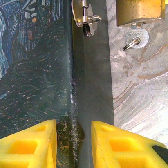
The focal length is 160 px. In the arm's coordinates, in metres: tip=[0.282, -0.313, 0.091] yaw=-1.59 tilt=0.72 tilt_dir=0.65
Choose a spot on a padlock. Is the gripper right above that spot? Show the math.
Padlock: pixel (140, 12)
Where the gripper would land: (73, 130)
Error right in the picture ≈ 0.038 m
Error up in the picture ≈ 0.067 m
Picture right, in the arm's axes = (cos(yaw), sin(yaw)) = (cos(-1.59), sin(-1.59)) = (-0.019, -1.000)
Picture up, in the arm's axes = (-sin(yaw), cos(yaw)) = (1.000, -0.019)
Move = error right · picture right + error up · picture up = 0.038 · (-0.019, -1.000) + 0.067 · (1.000, -0.019) = (0.066, -0.039) m
Target = tip + move = (0.282, -0.313) + (0.066, -0.039) = (0.348, -0.352) m
Length of the move = √(0.066² + (-0.039)²) = 0.077 m
Lined up (within 0.02 m)? 0.077 ≥ 0.02, so no
